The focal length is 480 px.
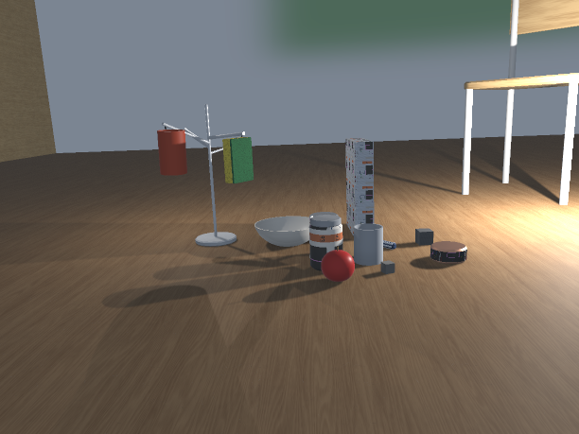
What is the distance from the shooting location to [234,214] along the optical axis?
5.912ft

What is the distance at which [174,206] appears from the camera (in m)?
2.00

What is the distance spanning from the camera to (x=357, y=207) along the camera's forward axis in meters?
1.35

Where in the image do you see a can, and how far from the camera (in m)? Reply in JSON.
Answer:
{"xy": [448, 252], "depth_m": 1.125}

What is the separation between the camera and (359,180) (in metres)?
1.33

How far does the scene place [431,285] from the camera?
3.293 ft

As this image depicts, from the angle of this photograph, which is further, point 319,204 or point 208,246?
point 319,204

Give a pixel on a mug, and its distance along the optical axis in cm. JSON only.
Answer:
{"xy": [368, 244], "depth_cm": 113.4}

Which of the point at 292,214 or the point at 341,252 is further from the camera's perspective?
the point at 292,214

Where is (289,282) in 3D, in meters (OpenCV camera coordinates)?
(-0.001, 0.145, 1.053)

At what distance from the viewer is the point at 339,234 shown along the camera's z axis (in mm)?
1103

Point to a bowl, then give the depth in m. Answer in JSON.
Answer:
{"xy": [284, 226], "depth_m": 1.446}

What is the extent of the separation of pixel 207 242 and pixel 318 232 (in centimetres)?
40.6

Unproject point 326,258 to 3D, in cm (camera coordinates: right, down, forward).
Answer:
(8.0, 9.0, 102.5)

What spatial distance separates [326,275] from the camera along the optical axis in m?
1.03

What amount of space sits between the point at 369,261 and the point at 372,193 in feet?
0.88

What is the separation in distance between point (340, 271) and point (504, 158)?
157.0 cm

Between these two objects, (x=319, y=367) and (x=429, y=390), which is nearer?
(x=429, y=390)

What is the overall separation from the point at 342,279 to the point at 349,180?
0.50m

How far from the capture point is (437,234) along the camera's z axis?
140.6 cm
